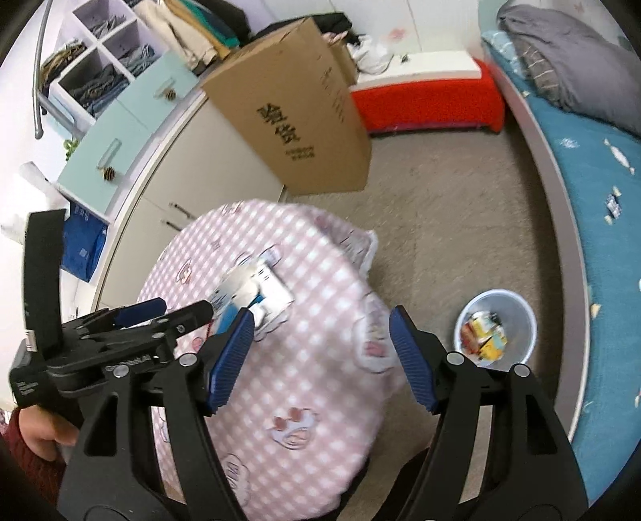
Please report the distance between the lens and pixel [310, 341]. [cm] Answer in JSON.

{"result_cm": 25.5}

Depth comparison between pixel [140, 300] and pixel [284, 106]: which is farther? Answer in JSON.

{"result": "pixel [284, 106]"}

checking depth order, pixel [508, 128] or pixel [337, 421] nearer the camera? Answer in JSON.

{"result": "pixel [337, 421]"}

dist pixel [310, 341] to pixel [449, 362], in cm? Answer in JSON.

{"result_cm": 20.2}

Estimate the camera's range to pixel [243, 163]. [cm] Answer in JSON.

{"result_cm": 107.5}

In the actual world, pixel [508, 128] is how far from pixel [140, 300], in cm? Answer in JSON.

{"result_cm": 176.8}

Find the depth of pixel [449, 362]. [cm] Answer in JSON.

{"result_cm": 7.1}

